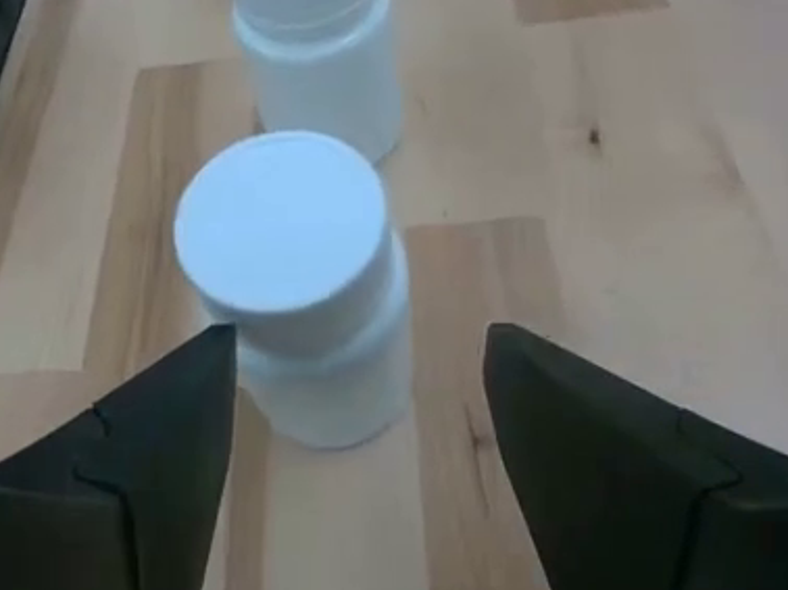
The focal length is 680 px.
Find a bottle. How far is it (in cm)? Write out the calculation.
Pixel: (311, 17)
Opposite edges: (238, 40), (389, 13)
Size in the image = √((389 - 238)² + (40 - 13)²) = 153 px
Physical size ≈ 3.7 cm
Distance from the camera = focal length × physical size / size in the image = 680 × 3.7 / 153 = 16.4 cm
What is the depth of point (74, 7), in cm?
26.4
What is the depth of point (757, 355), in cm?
15.3
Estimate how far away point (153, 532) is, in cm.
6.6
